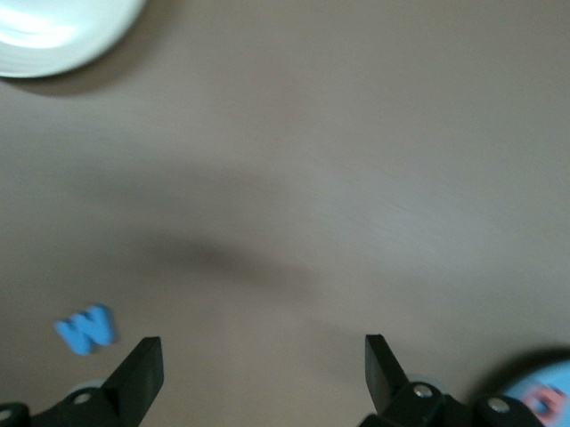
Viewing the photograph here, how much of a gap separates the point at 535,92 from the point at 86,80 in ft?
1.220

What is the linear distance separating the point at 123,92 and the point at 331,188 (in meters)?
0.187

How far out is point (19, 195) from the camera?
0.924 ft

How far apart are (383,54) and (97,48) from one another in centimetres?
22.3

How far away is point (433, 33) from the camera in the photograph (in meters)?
0.282

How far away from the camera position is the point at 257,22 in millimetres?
278

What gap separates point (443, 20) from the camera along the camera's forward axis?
282 millimetres

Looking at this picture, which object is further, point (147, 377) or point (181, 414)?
point (181, 414)

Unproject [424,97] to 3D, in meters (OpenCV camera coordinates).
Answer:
(0.114, -0.098, 0.284)

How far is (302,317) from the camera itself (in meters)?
0.291

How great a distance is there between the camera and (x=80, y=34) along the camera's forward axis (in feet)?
0.844

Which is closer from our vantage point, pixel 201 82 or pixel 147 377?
pixel 147 377

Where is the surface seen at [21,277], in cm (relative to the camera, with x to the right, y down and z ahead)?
(-22.1, 5.2, 28.5)

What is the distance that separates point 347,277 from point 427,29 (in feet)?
0.710

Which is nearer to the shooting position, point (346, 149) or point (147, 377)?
point (147, 377)

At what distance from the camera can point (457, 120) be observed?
0.286 m

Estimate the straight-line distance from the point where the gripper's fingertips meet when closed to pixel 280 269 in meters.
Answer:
0.126

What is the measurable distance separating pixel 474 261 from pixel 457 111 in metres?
0.127

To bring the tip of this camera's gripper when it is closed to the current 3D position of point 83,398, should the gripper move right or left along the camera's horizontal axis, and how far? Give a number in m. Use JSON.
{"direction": "left", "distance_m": 0.050}

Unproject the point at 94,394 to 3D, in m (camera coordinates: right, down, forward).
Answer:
(-0.059, 0.056, 0.105)

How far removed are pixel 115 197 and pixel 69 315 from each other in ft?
0.353

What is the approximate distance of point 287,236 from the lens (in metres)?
0.288

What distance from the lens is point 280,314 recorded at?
29.1cm

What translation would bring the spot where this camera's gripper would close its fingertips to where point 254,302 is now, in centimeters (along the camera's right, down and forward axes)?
(-1.7, 1.3, 12.6)

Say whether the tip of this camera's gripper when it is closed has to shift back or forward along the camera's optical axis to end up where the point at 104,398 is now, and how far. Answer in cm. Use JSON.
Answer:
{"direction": "back", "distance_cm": 6.0}
